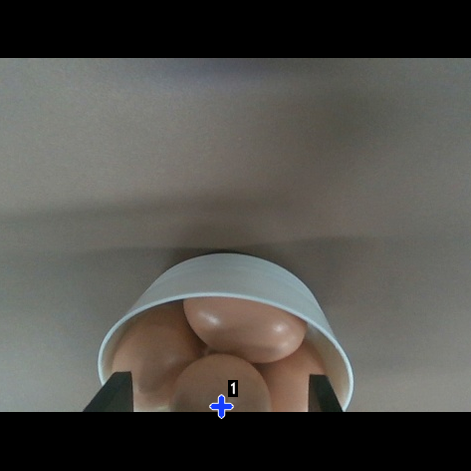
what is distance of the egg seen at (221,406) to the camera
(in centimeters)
14.6
